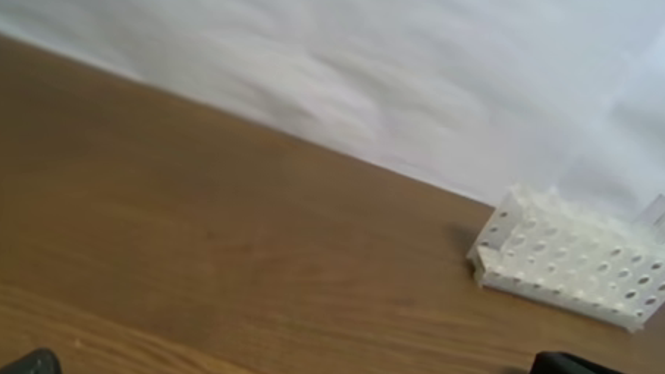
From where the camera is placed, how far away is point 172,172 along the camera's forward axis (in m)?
0.459

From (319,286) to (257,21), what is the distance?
1.155 ft

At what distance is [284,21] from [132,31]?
0.644 feet

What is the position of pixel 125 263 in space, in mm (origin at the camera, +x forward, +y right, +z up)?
(333, -151, -56)

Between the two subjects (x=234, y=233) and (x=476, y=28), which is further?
(x=476, y=28)

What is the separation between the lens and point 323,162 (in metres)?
0.597

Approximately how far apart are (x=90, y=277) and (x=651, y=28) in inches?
24.25

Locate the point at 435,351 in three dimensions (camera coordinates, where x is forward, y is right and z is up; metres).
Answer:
(0.370, 0.078, -0.127)

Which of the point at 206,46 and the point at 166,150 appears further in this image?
the point at 206,46

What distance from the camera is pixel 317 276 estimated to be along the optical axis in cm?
39.8

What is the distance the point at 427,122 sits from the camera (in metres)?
0.621

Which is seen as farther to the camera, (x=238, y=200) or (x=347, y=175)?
(x=347, y=175)

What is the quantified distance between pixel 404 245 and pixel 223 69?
32.2 cm

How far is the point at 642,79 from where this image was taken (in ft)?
1.906

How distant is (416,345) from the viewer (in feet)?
1.211

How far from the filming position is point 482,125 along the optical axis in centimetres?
61.7

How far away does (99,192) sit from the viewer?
391 mm

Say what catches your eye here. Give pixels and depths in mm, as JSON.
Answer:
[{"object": "rack", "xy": [580, 257], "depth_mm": 466}]
